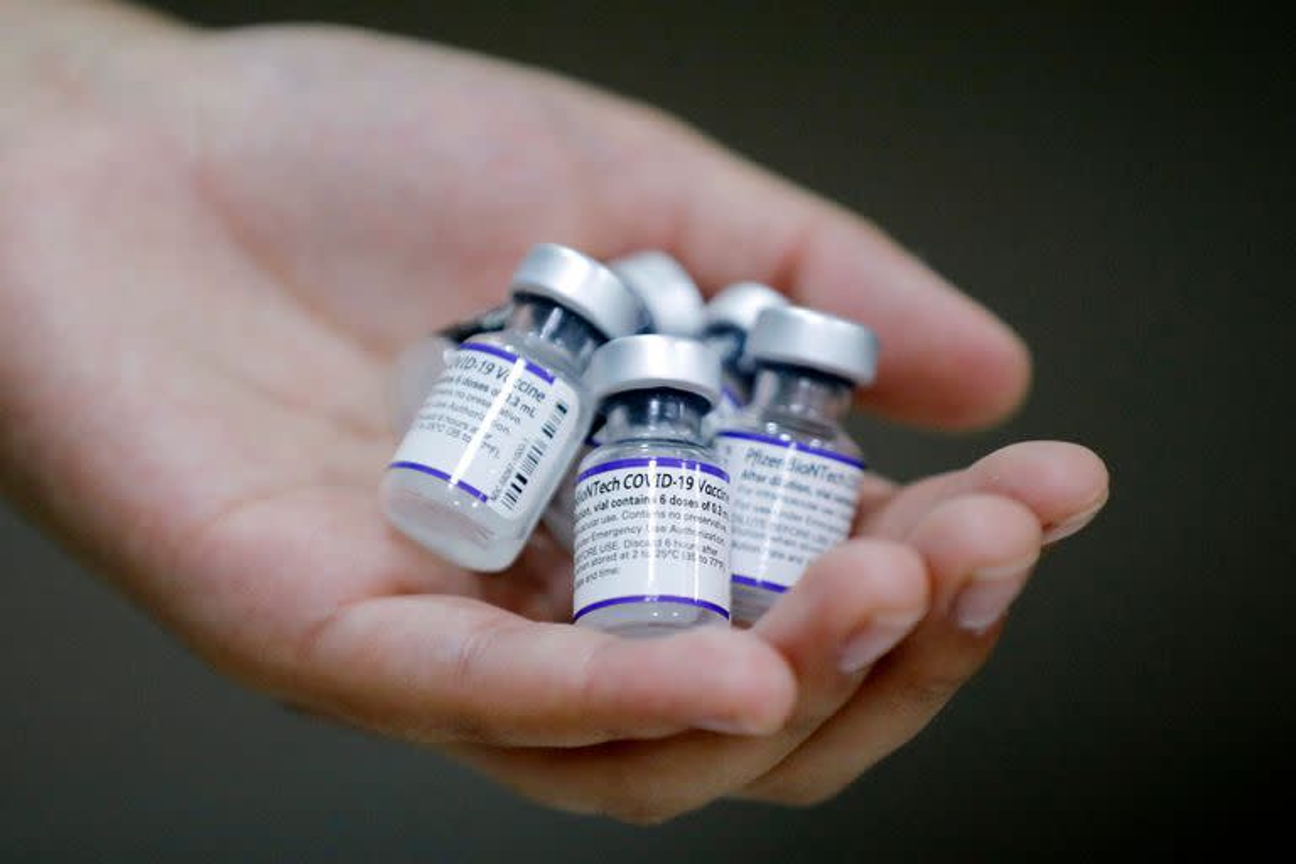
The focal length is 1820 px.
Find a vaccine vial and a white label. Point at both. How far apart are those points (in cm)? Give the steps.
Vaccine vial: pixel (508, 412), depth ≈ 17.9 cm
White label: pixel (491, 427), depth ≈ 17.8 cm
Difference in the image plane ≈ 0.2 cm
Depth difference = 17.9 - 17.8 = 0.1 cm
Straight-line distance = √(difference in the image plane² + depth difference²) = √(0.2² + 0.1²) = 0.2 cm
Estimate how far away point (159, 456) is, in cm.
19.2
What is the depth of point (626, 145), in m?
0.241
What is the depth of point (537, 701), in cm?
15.3
